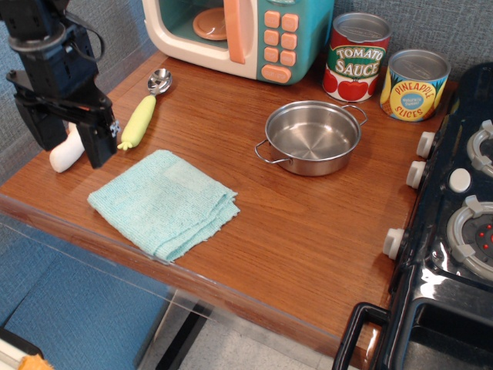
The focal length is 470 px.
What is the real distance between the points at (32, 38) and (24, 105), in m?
0.075
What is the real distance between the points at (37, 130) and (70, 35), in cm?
9.5
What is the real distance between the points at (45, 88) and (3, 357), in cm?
19.4
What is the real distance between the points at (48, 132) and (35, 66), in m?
0.080
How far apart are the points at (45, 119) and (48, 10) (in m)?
0.111
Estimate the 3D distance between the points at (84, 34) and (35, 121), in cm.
8.9
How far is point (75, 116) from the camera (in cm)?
37.5
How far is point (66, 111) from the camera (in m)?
0.378
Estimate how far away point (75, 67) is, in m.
0.362
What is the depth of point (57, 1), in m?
0.320
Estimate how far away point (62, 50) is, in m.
0.344
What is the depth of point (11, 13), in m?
0.313
